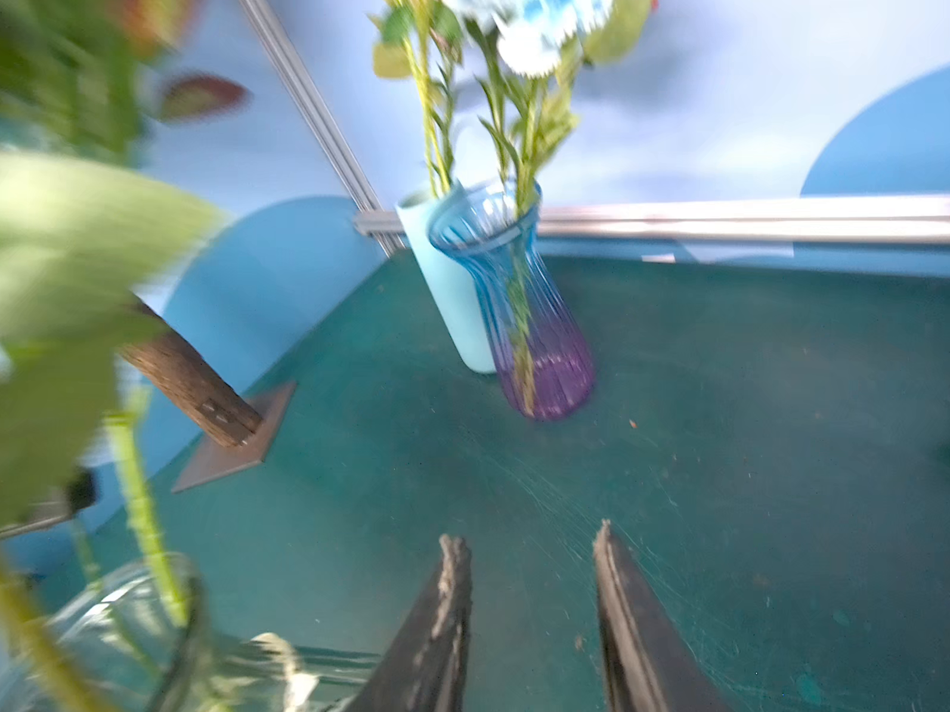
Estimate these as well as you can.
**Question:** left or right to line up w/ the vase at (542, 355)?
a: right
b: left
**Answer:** a

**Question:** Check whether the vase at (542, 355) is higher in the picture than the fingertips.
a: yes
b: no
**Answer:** a

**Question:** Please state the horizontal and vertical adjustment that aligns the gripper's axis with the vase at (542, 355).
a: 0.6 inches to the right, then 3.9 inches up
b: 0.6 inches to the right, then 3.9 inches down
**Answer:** b

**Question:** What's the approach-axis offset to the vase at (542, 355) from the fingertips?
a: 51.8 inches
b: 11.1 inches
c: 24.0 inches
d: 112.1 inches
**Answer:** b

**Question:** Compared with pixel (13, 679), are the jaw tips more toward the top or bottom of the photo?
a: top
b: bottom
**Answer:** a

